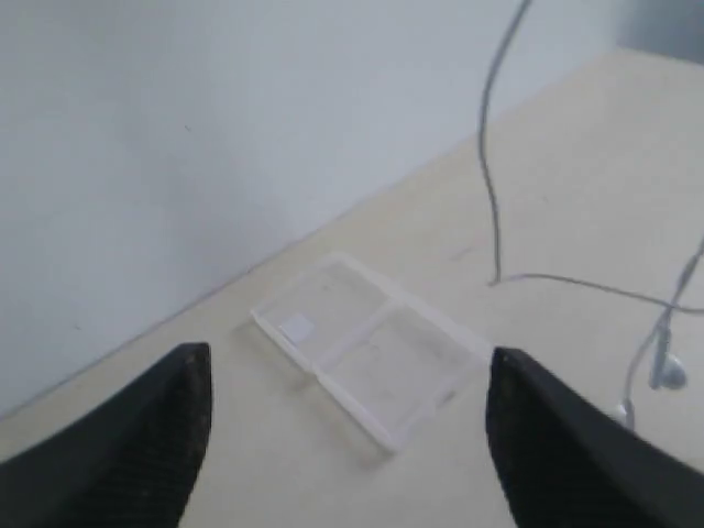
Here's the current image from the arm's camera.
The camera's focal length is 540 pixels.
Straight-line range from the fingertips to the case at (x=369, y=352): 13.6 in.
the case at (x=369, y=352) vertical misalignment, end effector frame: Down 7.1 in.
